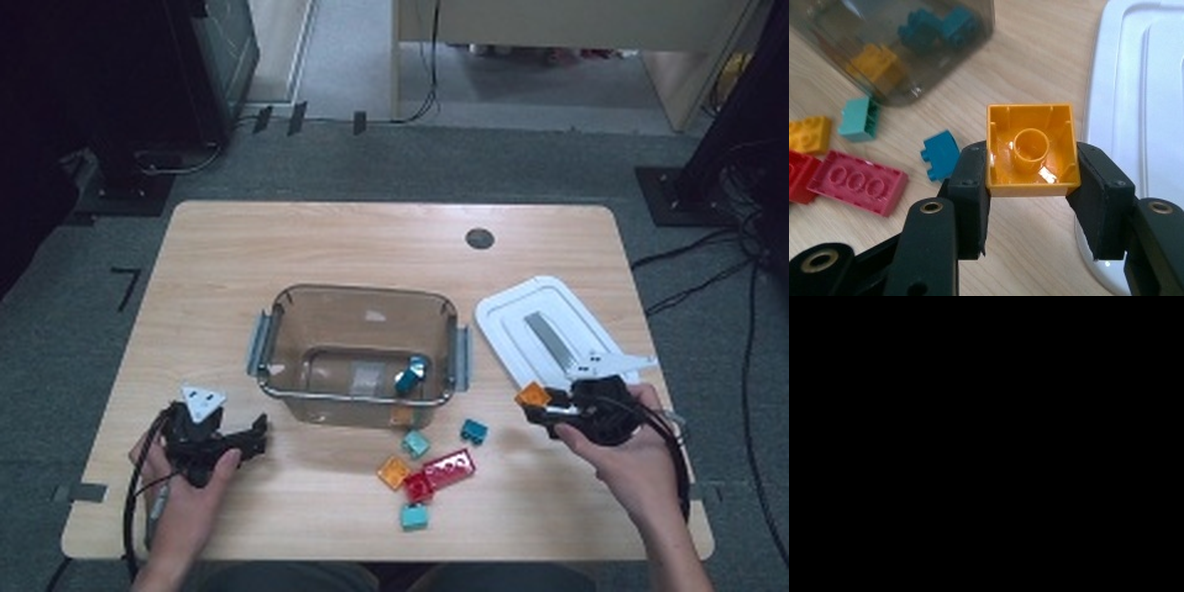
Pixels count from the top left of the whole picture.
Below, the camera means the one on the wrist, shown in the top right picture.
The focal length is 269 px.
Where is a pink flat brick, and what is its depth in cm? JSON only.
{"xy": [856, 184], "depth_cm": 18.7}
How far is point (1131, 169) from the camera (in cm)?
16.7
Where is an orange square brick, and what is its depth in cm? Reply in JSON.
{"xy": [1031, 148], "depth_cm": 10.7}
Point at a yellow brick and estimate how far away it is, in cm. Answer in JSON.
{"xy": [806, 135], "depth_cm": 20.3}
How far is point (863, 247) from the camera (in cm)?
17.6
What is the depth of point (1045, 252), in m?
0.16
